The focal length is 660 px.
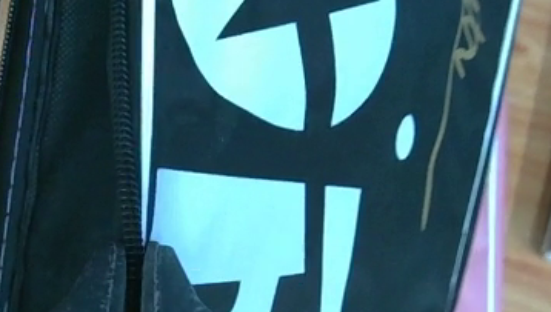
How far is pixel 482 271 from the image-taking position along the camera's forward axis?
0.323 m

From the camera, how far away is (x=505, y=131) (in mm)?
361

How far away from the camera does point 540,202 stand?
0.370m

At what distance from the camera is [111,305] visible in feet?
0.326

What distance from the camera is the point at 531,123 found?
1.226 ft
